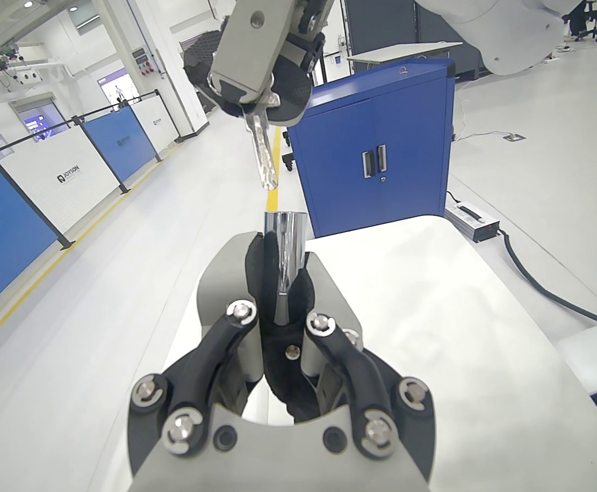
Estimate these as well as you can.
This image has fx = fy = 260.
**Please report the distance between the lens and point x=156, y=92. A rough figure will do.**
194 inches

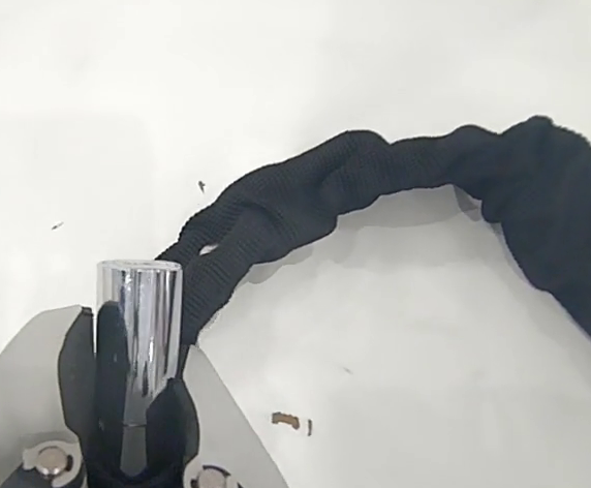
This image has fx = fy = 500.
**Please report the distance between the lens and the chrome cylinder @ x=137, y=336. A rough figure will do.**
4 inches

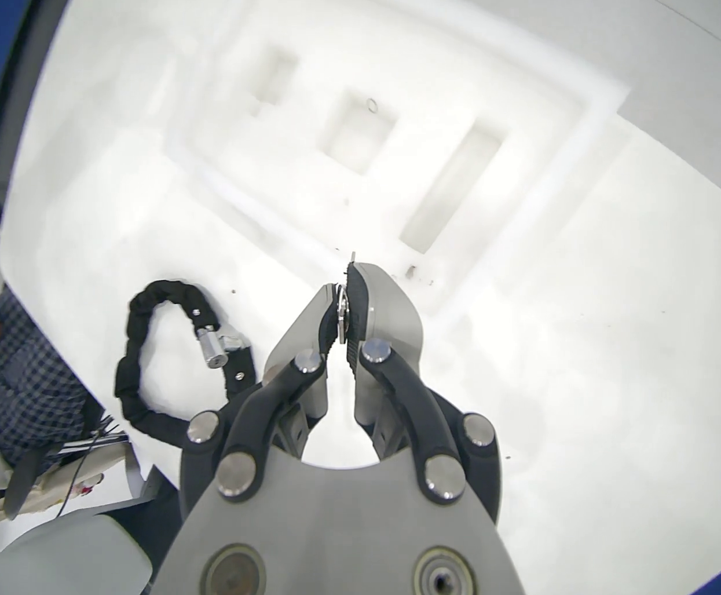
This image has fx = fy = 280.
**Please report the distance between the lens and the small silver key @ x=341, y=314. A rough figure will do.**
4 inches

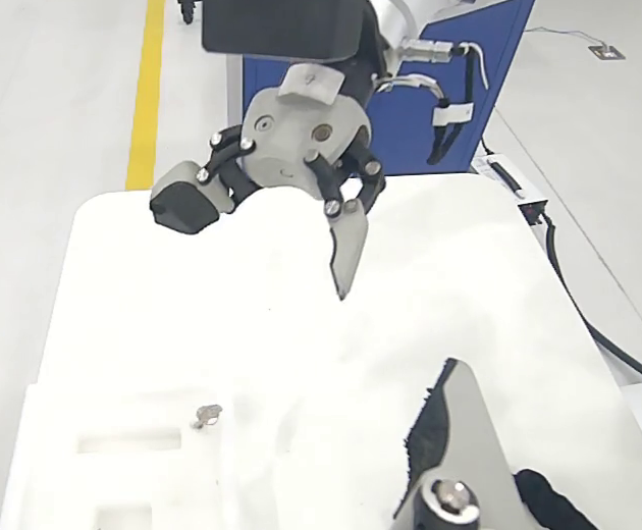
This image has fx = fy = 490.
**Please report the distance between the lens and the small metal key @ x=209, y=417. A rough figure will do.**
17 inches

